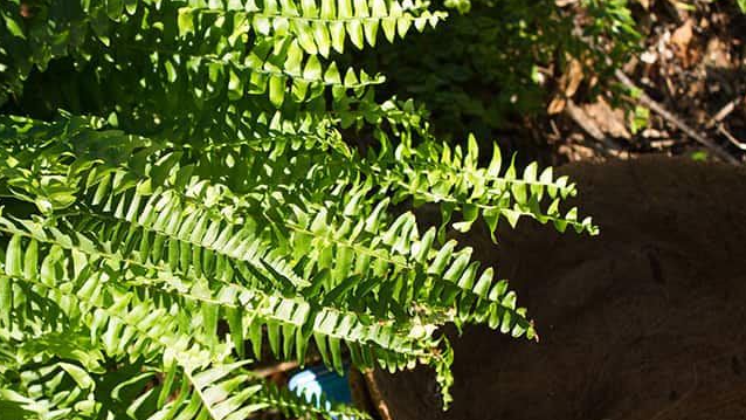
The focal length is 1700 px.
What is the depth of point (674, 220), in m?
1.105
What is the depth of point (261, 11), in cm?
91.5
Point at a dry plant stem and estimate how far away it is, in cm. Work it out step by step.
Pixel: (675, 118)
Opposite edges: (615, 73), (737, 164)
Span in the image = sqrt((737 - 615)^2 + (164 - 73)^2) = 152 px
Real span ≈ 10.9 cm
Distance = focal length * real span / span in the image = 1700 * 10.9 / 152 = 121.9 cm
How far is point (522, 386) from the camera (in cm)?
110.2
